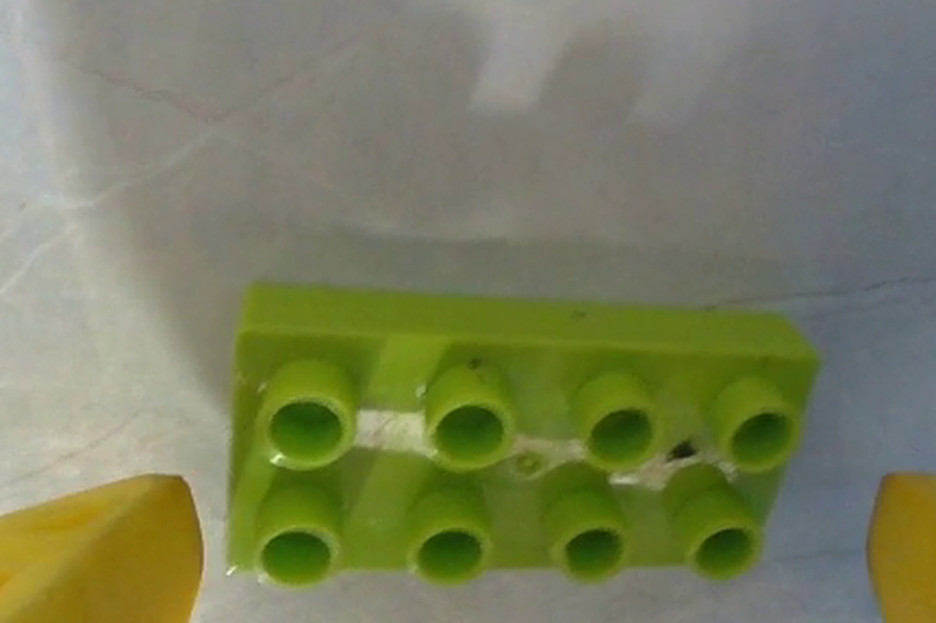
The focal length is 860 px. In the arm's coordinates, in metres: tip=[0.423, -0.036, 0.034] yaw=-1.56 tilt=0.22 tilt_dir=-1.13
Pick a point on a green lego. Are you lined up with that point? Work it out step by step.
Green lego: at (522, 463)
Where the gripper would land: (532, 520)
Error right in the picture ≈ -0.001 m
Error up in the picture ≈ 0.007 m
Picture right, in the arm's axes = (cos(yaw), sin(yaw)) = (cos(-1.56), sin(-1.56)) = (0.011, -1.000)
Picture up, in the arm's axes = (-sin(yaw), cos(yaw)) = (1.000, 0.011)
Move = error right * picture right + error up * picture up = -0.001 * (0.011, -1.000) + 0.007 * (1.000, 0.011) = (0.007, 0.001) m
Target = tip + move = (0.423, -0.036) + (0.007, 0.001) = (0.430, -0.035) m
Length of the move = sqrt(0.007^2 + 0.001^2) = 0.007 m
Lined up (within 0.02 m)? 0.007 < 0.02, so yes
